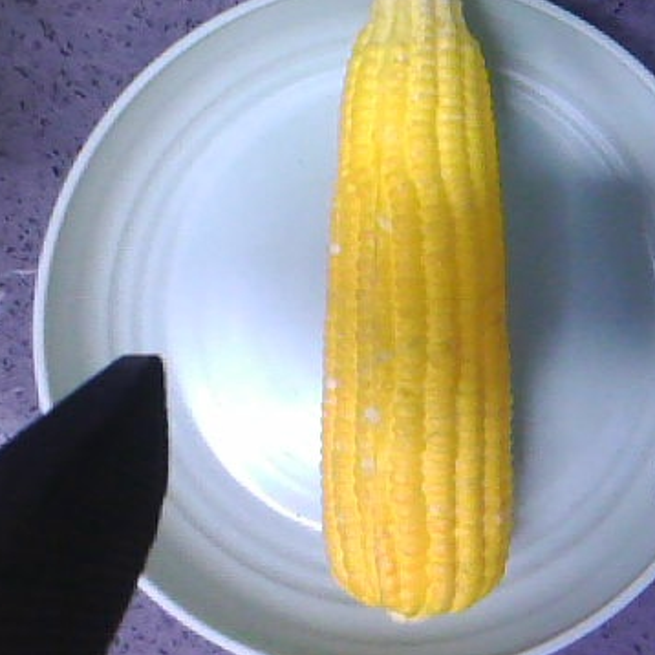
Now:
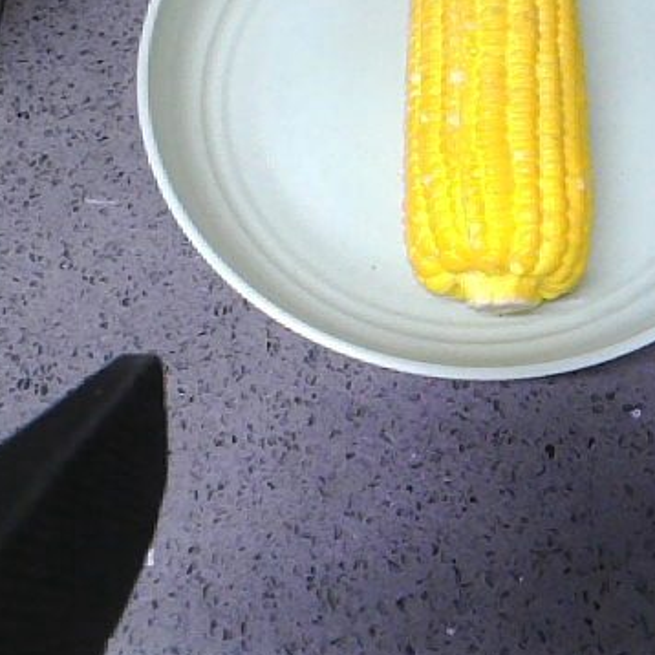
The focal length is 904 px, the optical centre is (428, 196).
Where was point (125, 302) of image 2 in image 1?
hidden
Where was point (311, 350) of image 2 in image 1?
[241, 599]
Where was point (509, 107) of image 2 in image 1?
[425, 450]
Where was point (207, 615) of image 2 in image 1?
out of view
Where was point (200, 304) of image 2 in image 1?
hidden
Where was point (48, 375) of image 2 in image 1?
out of view
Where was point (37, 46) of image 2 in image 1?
out of view
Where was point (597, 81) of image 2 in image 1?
[530, 307]
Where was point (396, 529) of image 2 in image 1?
out of view
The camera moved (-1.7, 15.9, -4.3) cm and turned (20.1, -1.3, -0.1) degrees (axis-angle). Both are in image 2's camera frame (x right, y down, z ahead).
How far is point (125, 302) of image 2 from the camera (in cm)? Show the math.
Match in image 1: hidden, so can't triangulate
Depth by eye ≈ 25.9 cm
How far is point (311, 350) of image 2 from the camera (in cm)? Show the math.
Match in image 1: (241, 599)
Lens distortion: small
With the camera's turn undone = (241, 599) rotated by (-20.1, 1.3, 0.1) degrees = (214, 1068)
Disparity in y = 1068 - 350 = 718 px
Pixels from centre = 1068 - 196 = 872 px
Depth = (focal length · move down - pixels from centre · move ahead) / disparity = (904 · 15.9 - 872 · (-4.3)) / 718 = (14373.6 - (-3749.6)) / 718 = 18123.2 / 718 = 25.2 cm
